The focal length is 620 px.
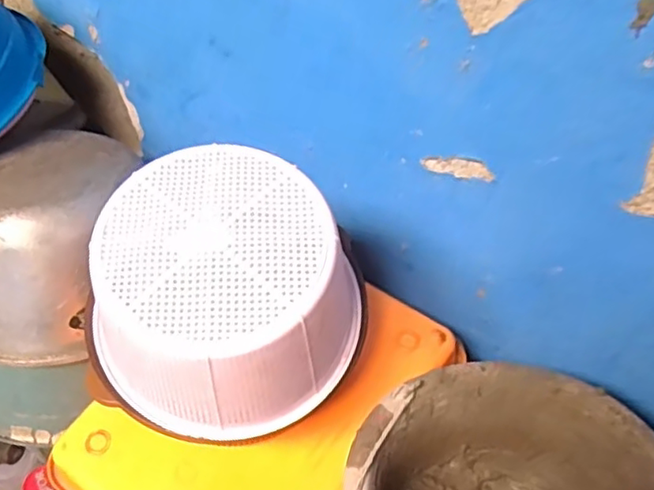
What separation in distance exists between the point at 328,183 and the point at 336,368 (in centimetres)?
25.3

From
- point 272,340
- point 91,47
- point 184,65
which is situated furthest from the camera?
point 91,47

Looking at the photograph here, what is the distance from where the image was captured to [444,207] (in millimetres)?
608

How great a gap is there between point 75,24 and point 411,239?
48.6cm

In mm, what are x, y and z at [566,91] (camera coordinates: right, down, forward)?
(165, -105, 491)

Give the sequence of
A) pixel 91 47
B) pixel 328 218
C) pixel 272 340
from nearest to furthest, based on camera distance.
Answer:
pixel 272 340
pixel 328 218
pixel 91 47

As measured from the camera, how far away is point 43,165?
0.580 m

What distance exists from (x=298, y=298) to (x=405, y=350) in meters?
0.229

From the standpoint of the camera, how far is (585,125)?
49.3 cm

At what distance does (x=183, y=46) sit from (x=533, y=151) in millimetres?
369

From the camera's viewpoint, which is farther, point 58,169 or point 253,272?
point 58,169

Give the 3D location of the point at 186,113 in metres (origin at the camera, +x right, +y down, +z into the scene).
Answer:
(-0.167, -0.151, 0.735)

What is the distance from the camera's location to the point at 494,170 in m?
0.558

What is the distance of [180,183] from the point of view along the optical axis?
428 millimetres

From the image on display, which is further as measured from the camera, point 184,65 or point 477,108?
point 184,65

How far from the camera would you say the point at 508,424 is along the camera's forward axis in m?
0.574

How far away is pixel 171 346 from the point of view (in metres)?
0.366

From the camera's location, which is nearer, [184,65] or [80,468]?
[80,468]

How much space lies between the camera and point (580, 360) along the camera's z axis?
61.5 cm

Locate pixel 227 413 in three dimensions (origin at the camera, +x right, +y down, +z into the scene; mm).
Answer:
(-69, 117, 414)

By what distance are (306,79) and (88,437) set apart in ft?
1.273

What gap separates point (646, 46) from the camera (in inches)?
17.53

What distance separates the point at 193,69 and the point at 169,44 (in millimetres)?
38
